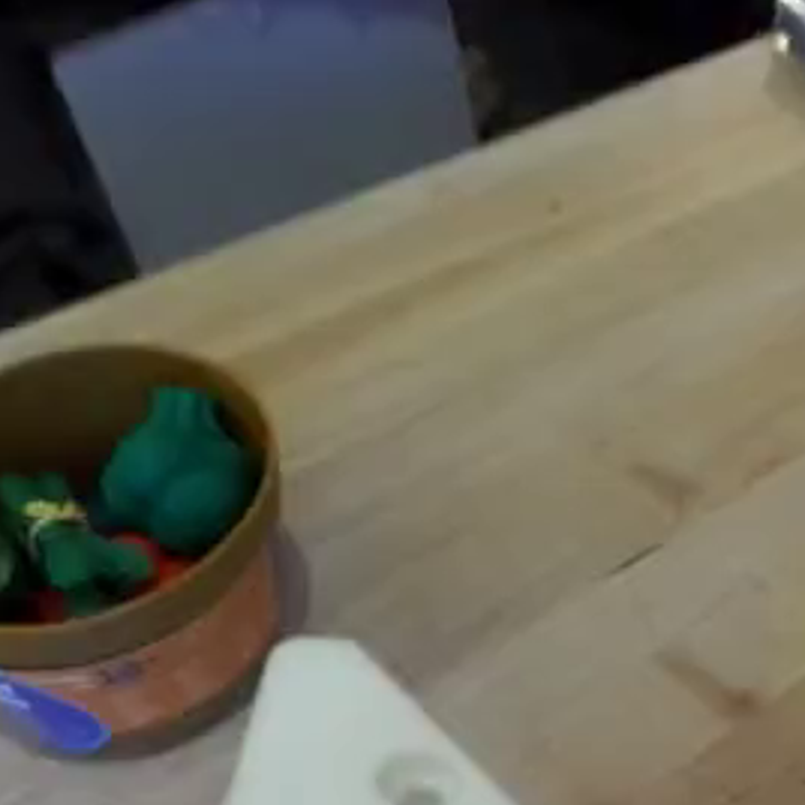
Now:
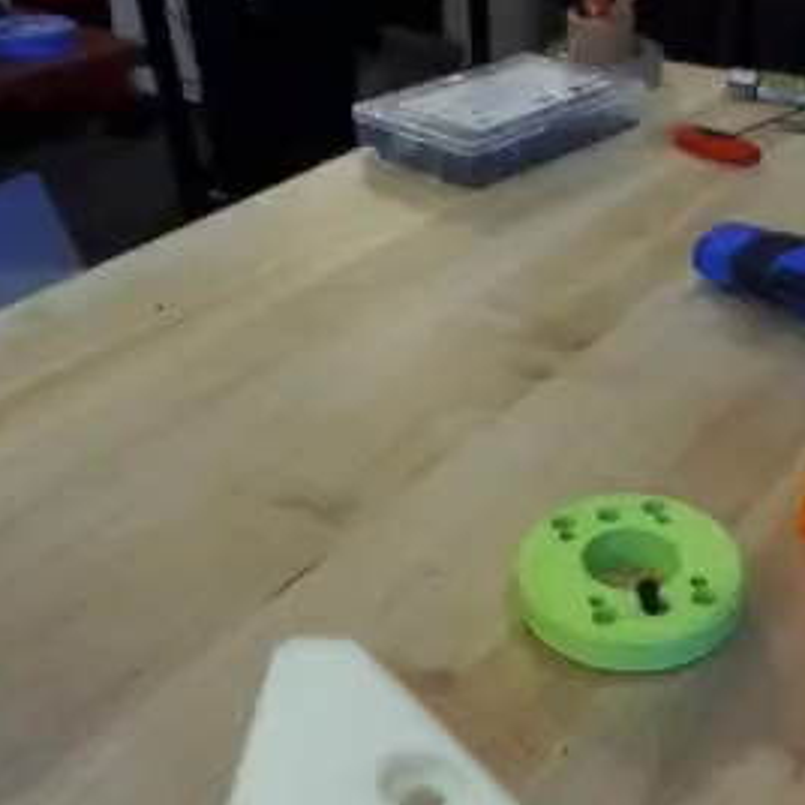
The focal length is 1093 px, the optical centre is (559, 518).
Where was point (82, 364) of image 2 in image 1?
[479, 260]
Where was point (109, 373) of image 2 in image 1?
[501, 278]
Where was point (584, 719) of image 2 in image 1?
out of view
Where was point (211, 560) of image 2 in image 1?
[568, 515]
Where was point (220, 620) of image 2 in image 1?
[568, 581]
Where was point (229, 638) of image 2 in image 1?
[573, 602]
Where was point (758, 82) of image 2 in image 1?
out of view
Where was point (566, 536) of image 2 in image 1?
out of view
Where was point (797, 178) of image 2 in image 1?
out of view
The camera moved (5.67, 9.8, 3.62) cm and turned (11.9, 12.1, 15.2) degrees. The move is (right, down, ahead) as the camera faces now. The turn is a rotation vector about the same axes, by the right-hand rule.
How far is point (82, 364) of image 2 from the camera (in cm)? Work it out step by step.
In image 1: (479, 260)
Lens distortion: small
With the camera's turn undone = (479, 260) rotated by (-11.9, -12.1, -15.2) degrees = (210, 545)
Disparity in y = 545 - 364 = 181 px
Pixels from centre = 545 - 518 = 27 px
Depth = (focal length * move down - pixels from centre * move ahead) / disparity = (1093 * 9.8 - 27 * 3.62) / 181 = (10711.4 - 97.74) / 181 = 10613.66 / 181 = 58.6 cm
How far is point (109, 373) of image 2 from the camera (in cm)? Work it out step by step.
In image 1: (501, 278)
Lens distortion: small
With the camera's turn undone = (501, 278) rotated by (-11.9, -12.1, -15.2) degrees = (236, 557)
Disparity in y = 557 - 373 = 184 px
Pixels from centre = 557 - 518 = 39 px
Depth = (focal length * move down - pixels from centre * move ahead) / disparity = (1093 * 9.8 - 39 * 3.62) / 184 = (10711.4 - 141.18) / 184 = 10570.22 / 184 = 57.4 cm
